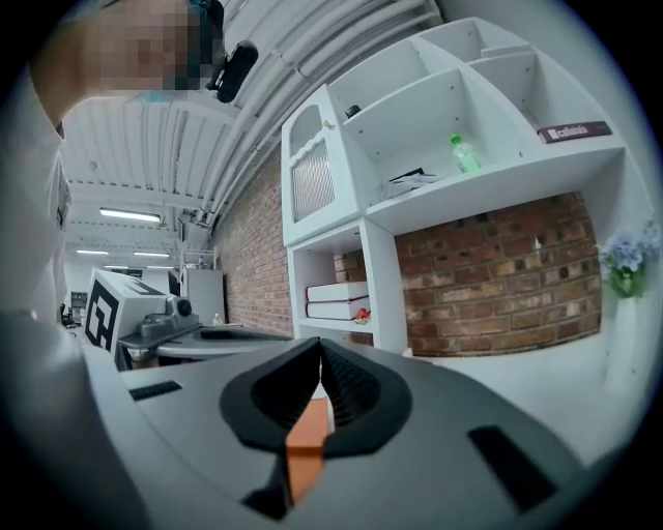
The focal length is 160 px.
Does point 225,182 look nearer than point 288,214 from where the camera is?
No

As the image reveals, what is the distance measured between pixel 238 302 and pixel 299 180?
5.670 feet

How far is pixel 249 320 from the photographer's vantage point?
151.7 cm

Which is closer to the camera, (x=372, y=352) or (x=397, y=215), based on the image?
(x=372, y=352)

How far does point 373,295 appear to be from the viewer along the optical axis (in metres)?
0.32

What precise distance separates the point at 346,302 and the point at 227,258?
2.28 metres

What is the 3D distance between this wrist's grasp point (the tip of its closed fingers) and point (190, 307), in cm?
13.3

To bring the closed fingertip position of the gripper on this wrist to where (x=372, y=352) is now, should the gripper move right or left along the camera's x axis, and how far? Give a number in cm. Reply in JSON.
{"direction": "right", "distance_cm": 3.7}

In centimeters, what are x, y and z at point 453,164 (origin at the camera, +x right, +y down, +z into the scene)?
(42.9, -32.7, 36.9)

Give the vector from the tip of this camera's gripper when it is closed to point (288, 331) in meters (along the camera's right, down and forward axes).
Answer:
(-0.225, 0.423, 0.927)

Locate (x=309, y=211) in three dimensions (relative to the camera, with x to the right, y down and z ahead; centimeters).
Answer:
(-3.8, -15.8, 45.7)

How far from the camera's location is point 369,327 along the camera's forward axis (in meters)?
0.32

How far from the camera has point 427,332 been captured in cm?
47.5

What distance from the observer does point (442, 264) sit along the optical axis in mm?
457

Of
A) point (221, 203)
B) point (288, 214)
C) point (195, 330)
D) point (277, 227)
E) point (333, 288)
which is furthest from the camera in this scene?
point (221, 203)

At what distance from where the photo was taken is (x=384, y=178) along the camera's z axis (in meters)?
0.54

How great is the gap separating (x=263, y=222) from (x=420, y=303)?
1.34 metres

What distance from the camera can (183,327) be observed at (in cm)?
11.6

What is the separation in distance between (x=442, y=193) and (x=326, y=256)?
460 millimetres

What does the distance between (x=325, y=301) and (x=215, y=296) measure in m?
2.16

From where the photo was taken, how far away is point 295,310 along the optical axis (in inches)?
19.48

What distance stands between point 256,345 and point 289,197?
1.687 ft

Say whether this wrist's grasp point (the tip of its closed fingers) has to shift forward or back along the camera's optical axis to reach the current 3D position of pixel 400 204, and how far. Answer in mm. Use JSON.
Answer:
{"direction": "forward", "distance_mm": 189}

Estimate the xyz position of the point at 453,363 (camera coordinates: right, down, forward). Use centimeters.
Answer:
(40.3, 30.7, 34.6)

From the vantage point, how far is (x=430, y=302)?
1.571 ft

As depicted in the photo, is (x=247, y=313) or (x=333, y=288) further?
(x=247, y=313)

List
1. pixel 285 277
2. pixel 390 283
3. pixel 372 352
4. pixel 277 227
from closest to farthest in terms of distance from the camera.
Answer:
pixel 372 352
pixel 390 283
pixel 285 277
pixel 277 227
